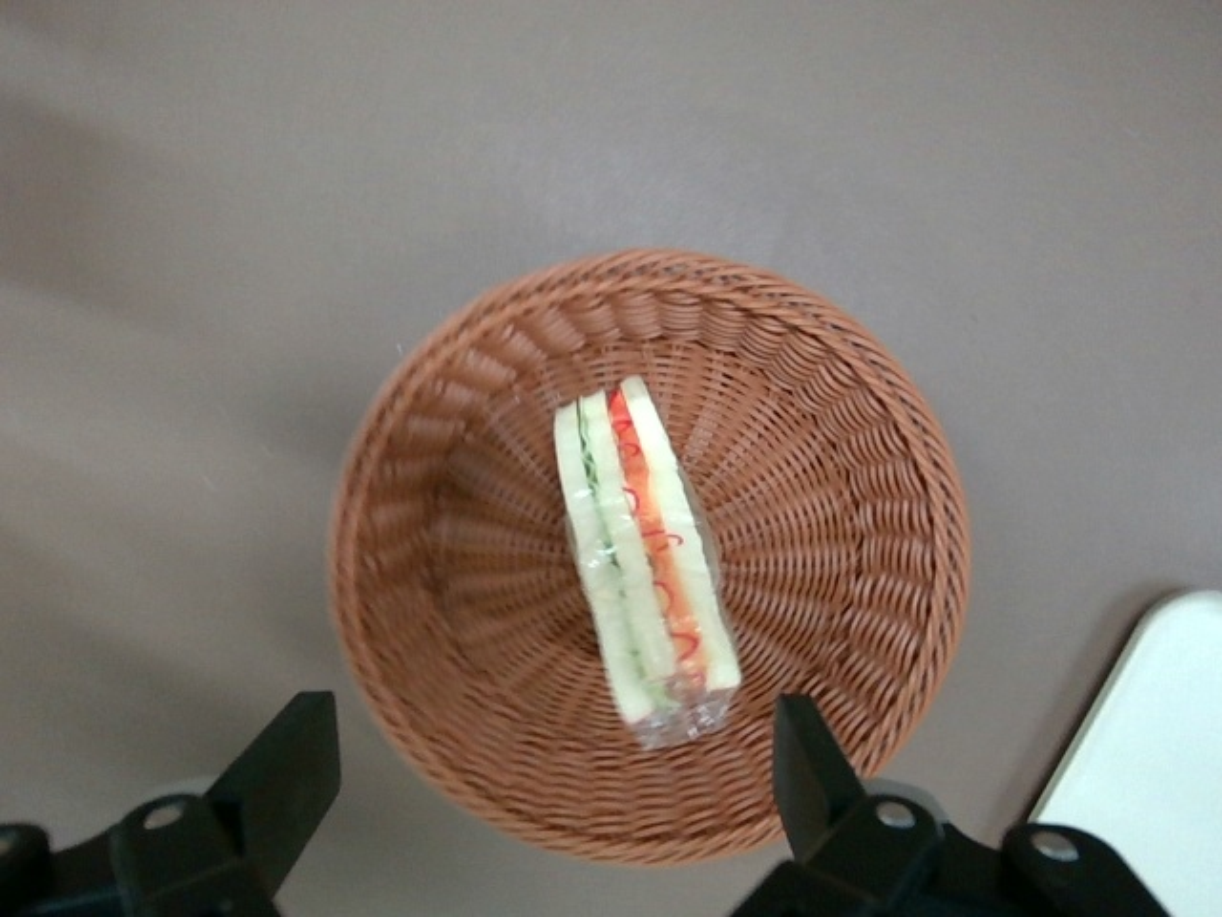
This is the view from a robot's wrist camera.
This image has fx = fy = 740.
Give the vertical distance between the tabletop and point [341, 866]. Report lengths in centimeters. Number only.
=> 0.0
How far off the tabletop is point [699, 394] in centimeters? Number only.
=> 1.7
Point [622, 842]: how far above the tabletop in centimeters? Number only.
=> 5.4
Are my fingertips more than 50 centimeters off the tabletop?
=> no
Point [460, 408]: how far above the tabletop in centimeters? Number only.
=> 2.6
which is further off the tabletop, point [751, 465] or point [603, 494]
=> point [603, 494]
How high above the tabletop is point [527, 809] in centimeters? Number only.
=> 4.9
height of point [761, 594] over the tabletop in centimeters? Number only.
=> 1.6
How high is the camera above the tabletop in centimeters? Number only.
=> 37.8
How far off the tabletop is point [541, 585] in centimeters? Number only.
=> 1.8
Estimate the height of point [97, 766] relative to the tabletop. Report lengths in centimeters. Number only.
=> 0.0
